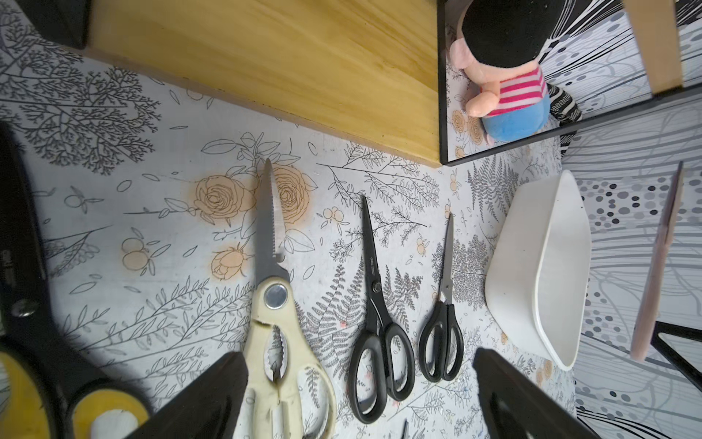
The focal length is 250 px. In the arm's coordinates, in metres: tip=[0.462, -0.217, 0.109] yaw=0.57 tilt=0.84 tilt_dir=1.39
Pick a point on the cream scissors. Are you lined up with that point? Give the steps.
Cream scissors: pixel (274, 304)
Where the gripper would land if lowered straight down: (278, 315)
Error right in the image: about -0.002 m
Error up in the image: about 0.007 m
Image right, in the arm's axes = (cos(yaw), sin(yaw)) = (cos(0.57), sin(0.57)) = (0.842, 0.540)
Image up, in the arm's axes = (-sin(yaw), cos(yaw)) = (-0.540, 0.842)
Move = error right * image right + error up * image up = -0.002 * (0.842, 0.540) + 0.007 * (-0.540, 0.842) = (-0.005, 0.005) m
New position = tip + move = (0.462, -0.217) + (-0.005, 0.005) = (0.457, -0.212) m
Distance to move = sqrt((-0.005)^2 + 0.005^2) = 0.007 m
Lined up (within 0.02 m)? 0.007 < 0.02, so yes
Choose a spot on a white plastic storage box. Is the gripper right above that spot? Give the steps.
White plastic storage box: pixel (539, 266)
Where the gripper would land if lowered straight down: (278, 315)
Error right in the image: about 0.282 m
Error up in the image: about 0.021 m
Image right, in the arm's axes = (cos(yaw), sin(yaw)) = (cos(0.57), sin(0.57)) = (0.842, 0.540)
Image up, in the arm's axes = (-sin(yaw), cos(yaw)) = (-0.540, 0.842)
Move = error right * image right + error up * image up = 0.282 * (0.842, 0.540) + 0.021 * (-0.540, 0.842) = (0.226, 0.170) m
New position = tip + move = (0.462, -0.217) + (0.226, 0.170) = (0.688, -0.047) m
Distance to move = sqrt(0.226^2 + 0.170^2) = 0.283 m
Lined up (within 0.02 m)? 0.283 >= 0.02, so no
